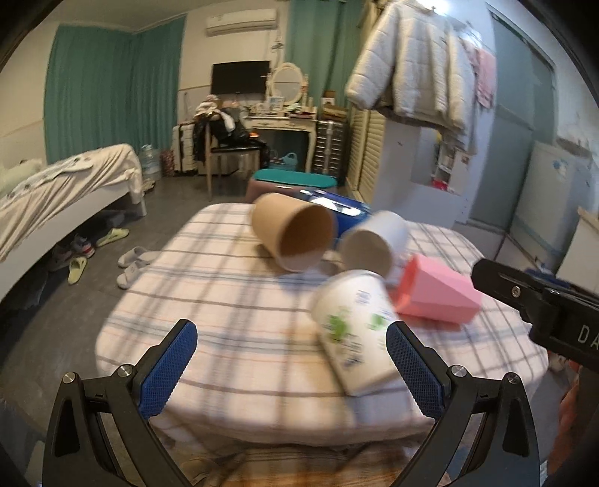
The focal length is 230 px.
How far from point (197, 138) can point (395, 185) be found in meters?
1.526

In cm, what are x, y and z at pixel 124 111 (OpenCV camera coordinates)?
(-255.3, -223.2, 231.1)

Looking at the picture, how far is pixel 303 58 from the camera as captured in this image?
1.921 metres

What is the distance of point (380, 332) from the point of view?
0.143 m

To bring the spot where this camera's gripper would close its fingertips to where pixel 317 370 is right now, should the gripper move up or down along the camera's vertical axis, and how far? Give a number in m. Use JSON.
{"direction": "down", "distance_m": 0.060}

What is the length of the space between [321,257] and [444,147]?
3262 mm

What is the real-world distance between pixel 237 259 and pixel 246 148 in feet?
5.214

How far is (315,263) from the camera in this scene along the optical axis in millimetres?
300

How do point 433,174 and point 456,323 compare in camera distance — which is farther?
point 433,174

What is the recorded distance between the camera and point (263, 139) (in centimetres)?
232.2

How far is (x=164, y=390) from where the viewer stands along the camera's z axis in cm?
6.9

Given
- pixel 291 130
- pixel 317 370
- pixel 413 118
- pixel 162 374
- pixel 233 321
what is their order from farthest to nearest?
pixel 291 130
pixel 413 118
pixel 233 321
pixel 317 370
pixel 162 374

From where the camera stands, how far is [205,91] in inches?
88.51

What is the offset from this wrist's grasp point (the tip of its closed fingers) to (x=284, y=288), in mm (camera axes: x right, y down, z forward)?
(-7, 1, 130)

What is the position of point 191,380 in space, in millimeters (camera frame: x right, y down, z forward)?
(-80, 100, 156)

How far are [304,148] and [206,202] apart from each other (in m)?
1.221

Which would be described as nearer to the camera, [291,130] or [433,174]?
[291,130]

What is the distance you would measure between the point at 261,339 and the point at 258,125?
94.63 inches

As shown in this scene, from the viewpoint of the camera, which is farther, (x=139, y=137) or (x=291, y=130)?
(x=139, y=137)

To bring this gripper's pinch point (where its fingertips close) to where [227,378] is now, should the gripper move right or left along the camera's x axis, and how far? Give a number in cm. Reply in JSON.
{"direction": "left", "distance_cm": 5.1}

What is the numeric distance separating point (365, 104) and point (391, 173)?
0.458m

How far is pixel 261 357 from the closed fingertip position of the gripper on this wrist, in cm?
7.8

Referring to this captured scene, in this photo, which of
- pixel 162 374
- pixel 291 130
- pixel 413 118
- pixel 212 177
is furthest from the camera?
pixel 212 177

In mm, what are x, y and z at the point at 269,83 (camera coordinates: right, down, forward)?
(-241, -1991, 2090)

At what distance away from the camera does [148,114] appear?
2.459m

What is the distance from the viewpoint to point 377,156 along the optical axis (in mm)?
1369

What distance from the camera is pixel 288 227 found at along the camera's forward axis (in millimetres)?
351
